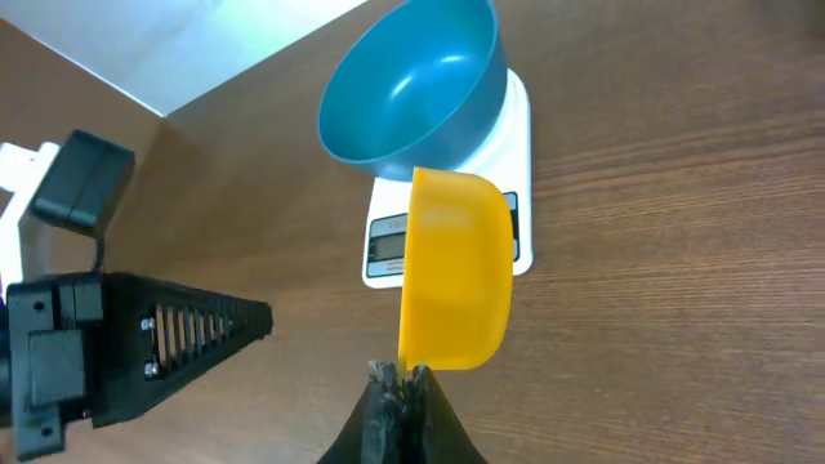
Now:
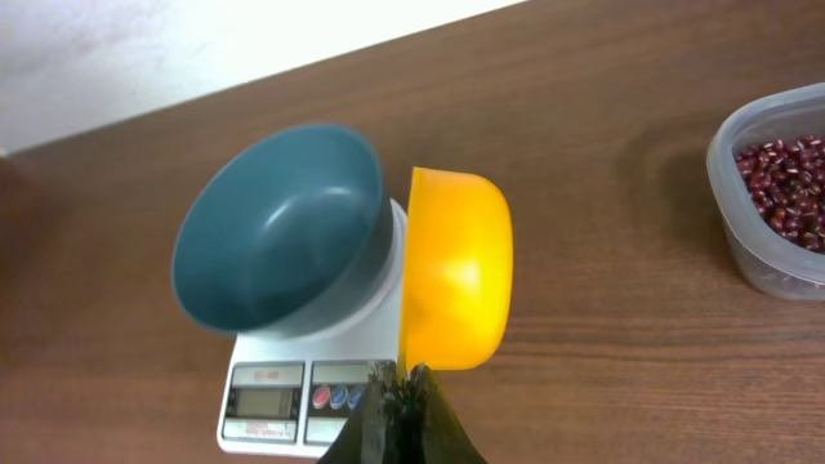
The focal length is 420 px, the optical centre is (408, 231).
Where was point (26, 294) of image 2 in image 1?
[200, 206]
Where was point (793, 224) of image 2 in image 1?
out of view
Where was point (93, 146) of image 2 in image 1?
[230, 89]
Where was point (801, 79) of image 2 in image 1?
out of view
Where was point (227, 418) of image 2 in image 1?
[370, 262]
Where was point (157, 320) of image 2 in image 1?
[303, 204]
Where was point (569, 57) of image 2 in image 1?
out of view
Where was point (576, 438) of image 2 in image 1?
[703, 232]
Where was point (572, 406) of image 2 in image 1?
[698, 206]
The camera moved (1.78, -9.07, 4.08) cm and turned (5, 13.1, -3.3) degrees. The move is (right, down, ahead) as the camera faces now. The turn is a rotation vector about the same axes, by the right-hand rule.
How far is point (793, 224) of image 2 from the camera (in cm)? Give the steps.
Same point in image 1: out of view, so can't triangulate
Estimated depth ~ 22.6 cm
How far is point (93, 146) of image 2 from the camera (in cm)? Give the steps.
Same point in image 1: (230, 89)
Lens distortion: small
With the camera's turn undone = (230, 89) rotated by (-5, -13.1, 3.3) degrees = (119, 99)
Shift in y = 99 - 146 = -47 px
Pixels from centre = 99 - 231 = -132 px
Depth = (focal length * move down - pixels from centre * move ahead) / shift = (420 * (-9.07) - (-132) * 4.08) / (-47) = (-3809.4 - (-538.56)) / (-47) = -3270.84 / (-47) = 69.6 cm
